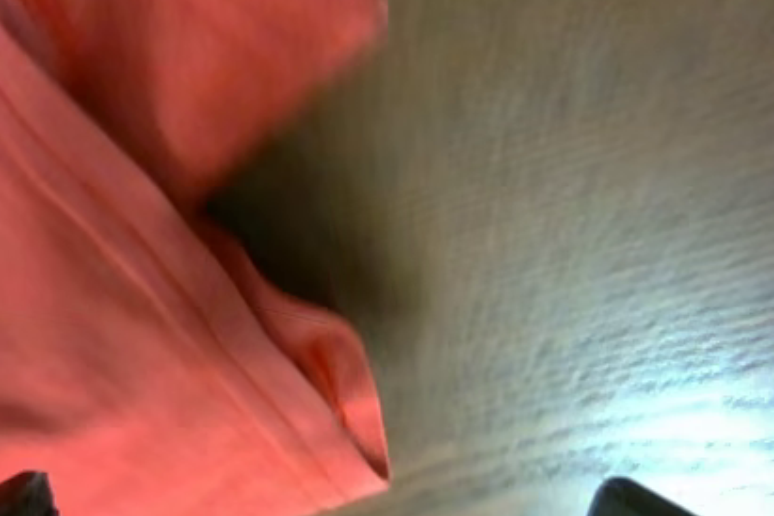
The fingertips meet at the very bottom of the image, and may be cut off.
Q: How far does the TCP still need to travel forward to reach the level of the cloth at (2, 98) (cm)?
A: 5.1 cm
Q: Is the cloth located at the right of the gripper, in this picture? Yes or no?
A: no
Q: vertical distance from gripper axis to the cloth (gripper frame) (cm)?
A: up: 5.4 cm
